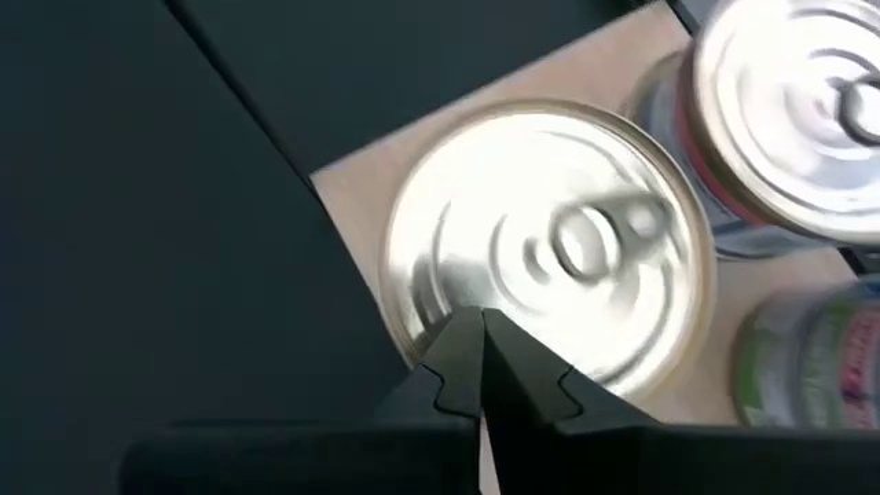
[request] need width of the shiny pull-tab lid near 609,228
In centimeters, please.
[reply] 1.9 centimeters
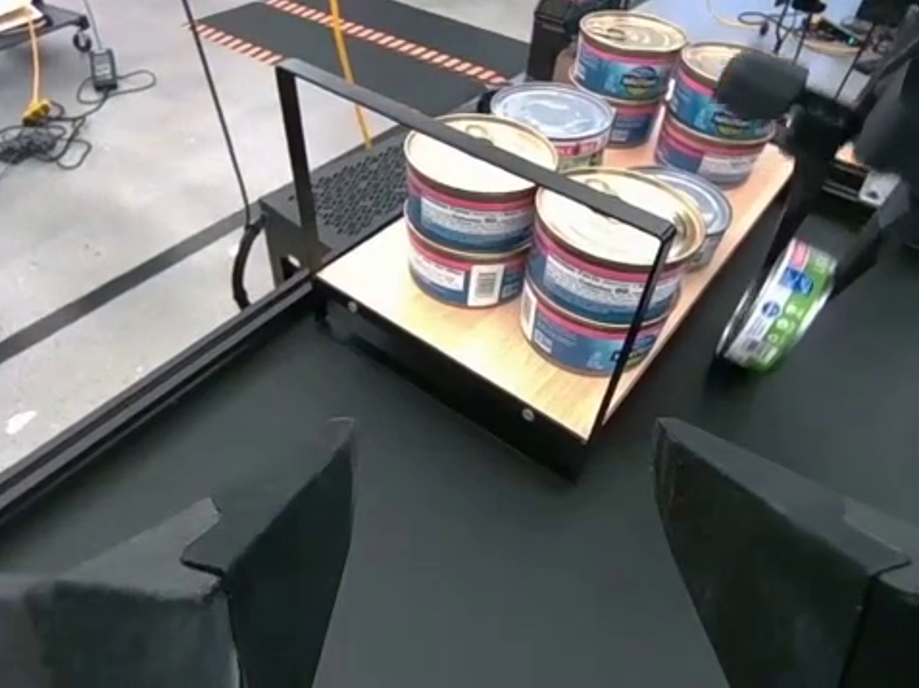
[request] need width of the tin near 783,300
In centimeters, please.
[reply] 3.8 centimeters
